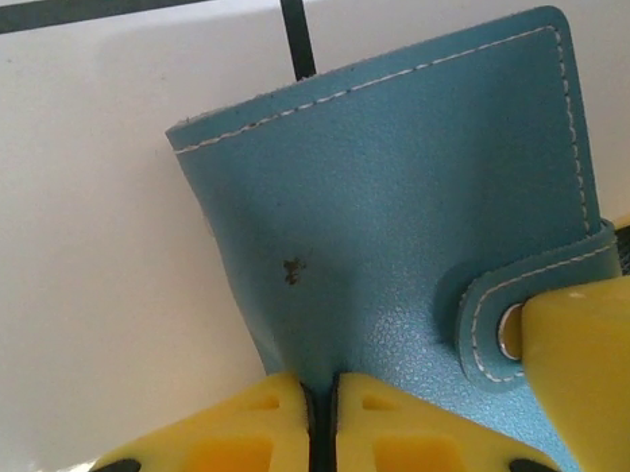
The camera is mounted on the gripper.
range to the point at column 134, row 208 (millimetres): 91
the point at column 37, row 443 to the point at column 497, row 376 straight line (millimetres): 82
the point at column 306, row 46 camera range (millimetres): 93
line length the point at column 347, row 95 to the point at column 306, row 46 (millimetres): 21
range to the point at column 497, row 376 (millimetres): 95
